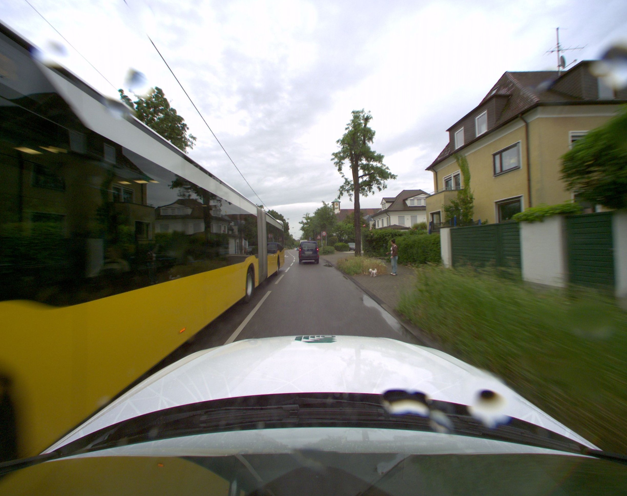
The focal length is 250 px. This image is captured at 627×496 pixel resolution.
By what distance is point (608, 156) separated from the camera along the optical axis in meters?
3.90

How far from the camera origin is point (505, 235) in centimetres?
733

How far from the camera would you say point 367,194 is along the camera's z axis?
17.9 metres

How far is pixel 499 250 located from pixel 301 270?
9.71 m

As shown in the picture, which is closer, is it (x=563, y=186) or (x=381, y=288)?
(x=563, y=186)

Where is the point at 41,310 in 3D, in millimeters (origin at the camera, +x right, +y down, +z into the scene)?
(-1656, 373, 1516)

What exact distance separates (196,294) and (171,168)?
1.72 m

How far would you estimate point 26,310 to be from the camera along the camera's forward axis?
4.72 feet

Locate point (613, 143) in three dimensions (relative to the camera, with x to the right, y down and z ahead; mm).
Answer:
(4613, -1588, 3809)

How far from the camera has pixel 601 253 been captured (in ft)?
16.2

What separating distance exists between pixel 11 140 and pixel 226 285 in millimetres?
3269

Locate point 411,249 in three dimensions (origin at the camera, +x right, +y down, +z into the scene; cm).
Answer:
(544, 9, 1388)

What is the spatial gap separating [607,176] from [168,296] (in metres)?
6.66

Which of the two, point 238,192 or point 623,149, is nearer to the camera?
point 623,149

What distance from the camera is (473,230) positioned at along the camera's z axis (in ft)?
28.7

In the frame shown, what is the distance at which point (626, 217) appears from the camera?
175 inches

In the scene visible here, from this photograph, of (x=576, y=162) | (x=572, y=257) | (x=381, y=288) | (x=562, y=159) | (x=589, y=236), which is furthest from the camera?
(x=381, y=288)

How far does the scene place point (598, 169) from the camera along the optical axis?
13.3 ft

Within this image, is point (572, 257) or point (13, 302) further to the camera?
point (572, 257)

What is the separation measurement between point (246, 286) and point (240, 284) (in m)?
0.56

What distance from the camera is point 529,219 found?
250 inches

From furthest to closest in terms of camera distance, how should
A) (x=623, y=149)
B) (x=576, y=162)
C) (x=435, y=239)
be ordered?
(x=435, y=239) > (x=576, y=162) > (x=623, y=149)

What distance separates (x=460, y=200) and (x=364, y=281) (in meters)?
13.5
